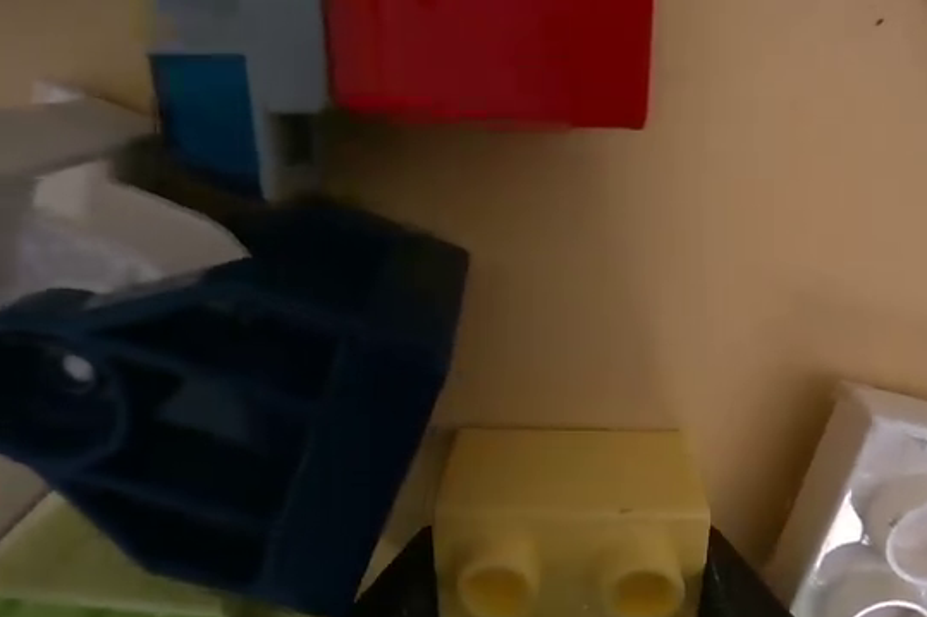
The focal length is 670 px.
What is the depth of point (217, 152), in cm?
7.0
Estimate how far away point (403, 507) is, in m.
0.101
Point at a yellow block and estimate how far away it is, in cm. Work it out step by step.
Position in the image: (575, 480)
Edges: (437, 578), (700, 578)
Size in pixels = 700 − 437 = 263 px
Actual size ≈ 3.1 cm
Distance = focal length × actual size ÷ size in pixels = 670 × 3.1 ÷ 263 = 7.9 cm
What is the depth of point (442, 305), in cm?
6.8
